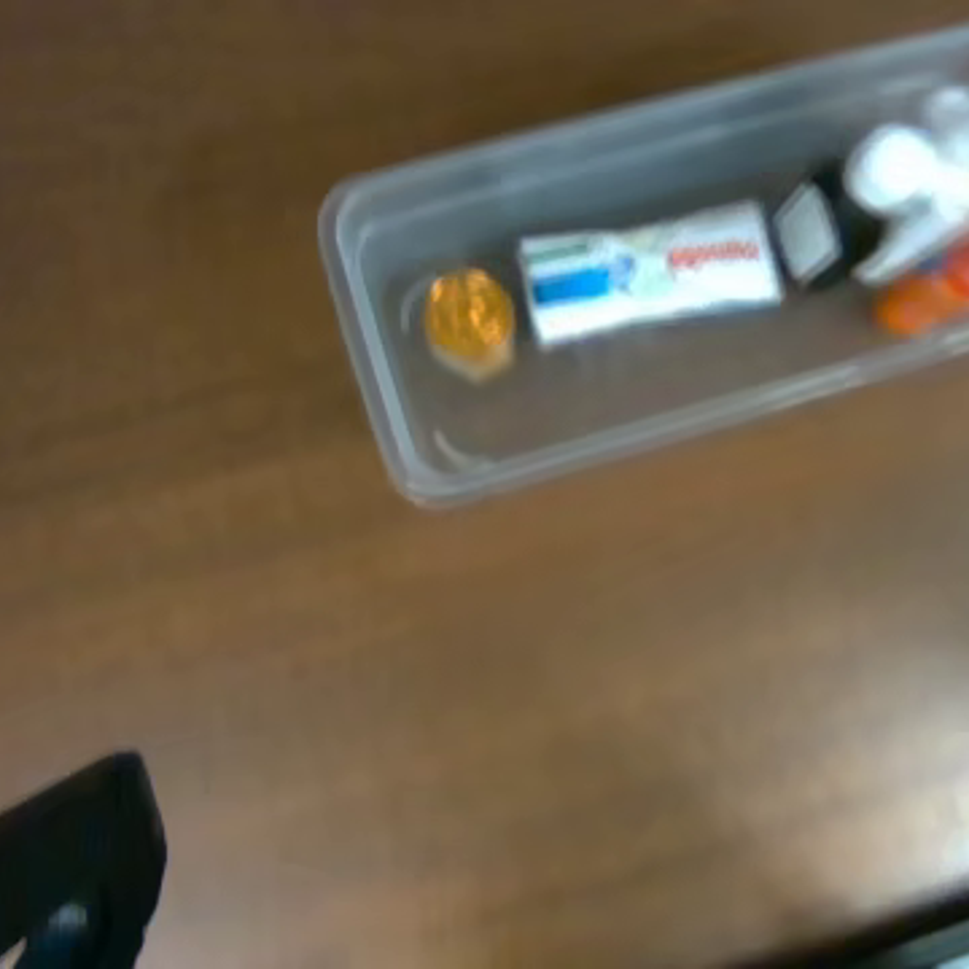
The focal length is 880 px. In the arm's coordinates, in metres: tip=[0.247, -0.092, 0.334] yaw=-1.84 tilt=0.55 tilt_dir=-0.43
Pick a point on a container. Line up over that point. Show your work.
Container: pixel (596, 399)
Going straight down, the gripper lands at: (519, 615)
Gap right in the image ≈ 0.037 m
Gap up in the image ≈ 0.110 m
Image right, in the arm's axes = (cos(yaw), sin(yaw)) = (cos(-1.84), sin(-1.84)) = (-0.266, -0.964)
Image up, in the arm's axes = (-sin(yaw), cos(yaw)) = (0.964, -0.266)
Move = gap right * image right + gap up * image up = 0.037 * (-0.266, -0.964) + 0.110 * (0.964, -0.266) = (0.096, -0.065) m
Target = tip + move = (0.247, -0.092) + (0.096, -0.065) = (0.343, -0.157) m
Distance to move = sqrt(0.096^2 + (-0.065)^2) = 0.116 m
Lined up before moving (within 0.02 m)? 0.116 >= 0.02, so no
